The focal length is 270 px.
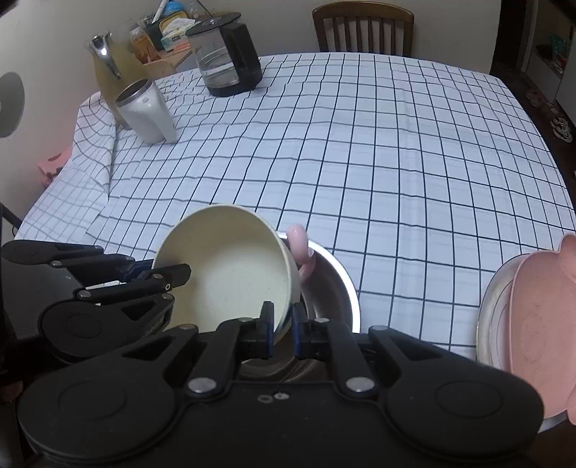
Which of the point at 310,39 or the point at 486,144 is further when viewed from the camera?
the point at 310,39

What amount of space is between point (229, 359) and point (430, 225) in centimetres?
31.9

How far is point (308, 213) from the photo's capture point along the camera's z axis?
1.154ft

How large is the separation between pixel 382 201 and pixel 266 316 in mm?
276

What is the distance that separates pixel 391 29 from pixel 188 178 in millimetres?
1170

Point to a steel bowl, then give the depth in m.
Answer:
[334,288], 0.254 m

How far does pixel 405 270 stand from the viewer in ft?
0.948

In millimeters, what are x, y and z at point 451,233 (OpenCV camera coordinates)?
(216, -15, 296)

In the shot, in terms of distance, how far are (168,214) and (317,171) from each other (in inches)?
9.56

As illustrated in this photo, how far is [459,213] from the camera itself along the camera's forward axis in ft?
1.002

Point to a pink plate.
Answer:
(532,324)

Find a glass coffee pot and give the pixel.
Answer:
(228,58)

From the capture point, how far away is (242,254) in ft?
0.657

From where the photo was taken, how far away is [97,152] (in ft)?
1.737

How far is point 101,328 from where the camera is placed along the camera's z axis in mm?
101

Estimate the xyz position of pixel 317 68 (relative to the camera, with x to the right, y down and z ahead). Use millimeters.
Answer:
(81, -416, 531)

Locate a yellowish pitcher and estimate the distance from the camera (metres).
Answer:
(108, 72), 0.419 metres

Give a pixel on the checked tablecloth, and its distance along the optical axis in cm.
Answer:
(395, 151), 37.3 cm

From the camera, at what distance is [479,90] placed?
0.420 metres

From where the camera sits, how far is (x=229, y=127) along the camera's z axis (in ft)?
1.548

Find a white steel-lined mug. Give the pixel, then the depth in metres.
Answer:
(145, 112), 0.415 metres

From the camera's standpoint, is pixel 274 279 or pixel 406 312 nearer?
pixel 274 279
